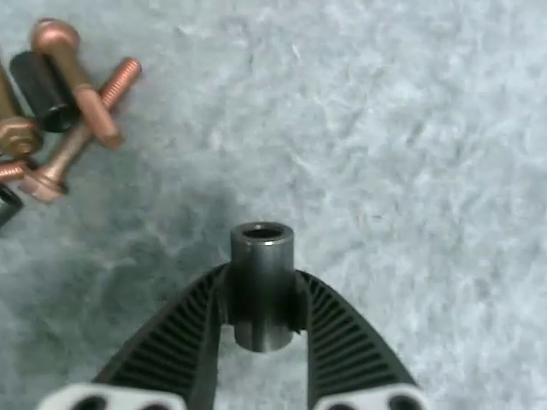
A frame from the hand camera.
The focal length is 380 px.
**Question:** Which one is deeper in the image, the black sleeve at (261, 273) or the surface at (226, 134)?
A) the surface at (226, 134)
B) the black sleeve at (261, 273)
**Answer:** A

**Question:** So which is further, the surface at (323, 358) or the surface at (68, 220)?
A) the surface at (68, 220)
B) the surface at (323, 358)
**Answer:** A

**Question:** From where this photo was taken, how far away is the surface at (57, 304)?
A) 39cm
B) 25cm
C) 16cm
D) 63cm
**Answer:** C

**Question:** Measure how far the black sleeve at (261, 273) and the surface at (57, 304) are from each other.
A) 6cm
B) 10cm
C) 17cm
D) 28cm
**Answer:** B

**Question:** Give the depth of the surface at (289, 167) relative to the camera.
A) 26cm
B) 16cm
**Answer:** B

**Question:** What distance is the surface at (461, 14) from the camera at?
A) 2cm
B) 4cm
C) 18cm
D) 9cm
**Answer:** C

